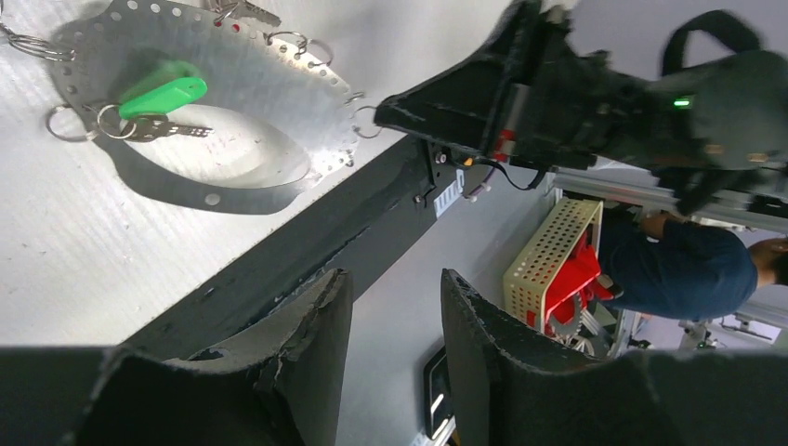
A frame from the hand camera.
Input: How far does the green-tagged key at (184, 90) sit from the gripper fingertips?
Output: 175 millimetres
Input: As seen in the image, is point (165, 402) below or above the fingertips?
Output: below
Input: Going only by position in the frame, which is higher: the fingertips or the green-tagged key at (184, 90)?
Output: the green-tagged key at (184, 90)
